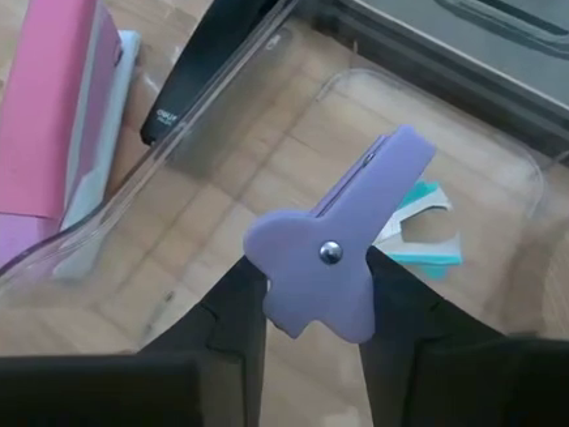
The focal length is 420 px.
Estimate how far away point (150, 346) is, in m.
0.06
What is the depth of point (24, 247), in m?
0.20
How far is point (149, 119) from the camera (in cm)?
22.8
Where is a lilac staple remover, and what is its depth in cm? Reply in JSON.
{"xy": [307, 246], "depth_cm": 9.4}
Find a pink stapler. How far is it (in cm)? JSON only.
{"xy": [60, 115], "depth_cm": 20.1}
